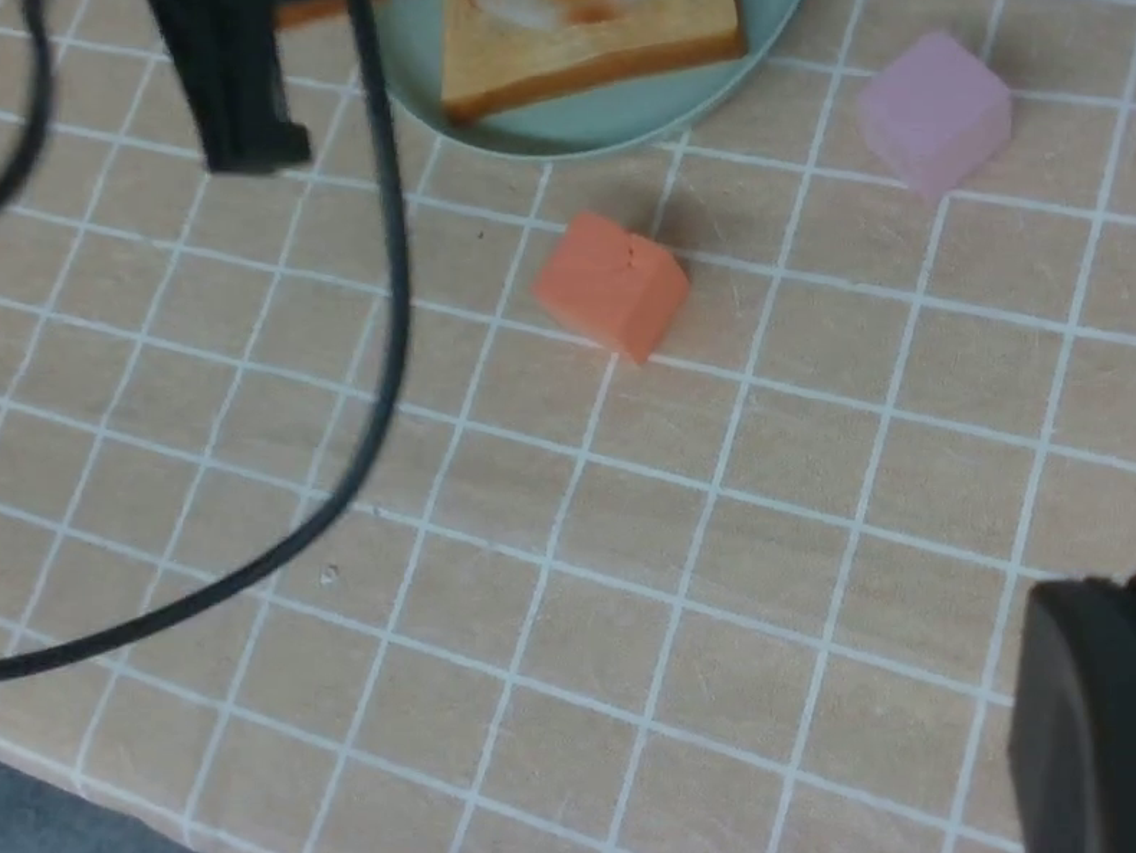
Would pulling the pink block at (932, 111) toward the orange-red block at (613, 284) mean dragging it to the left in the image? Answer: yes
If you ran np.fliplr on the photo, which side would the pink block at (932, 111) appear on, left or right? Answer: left
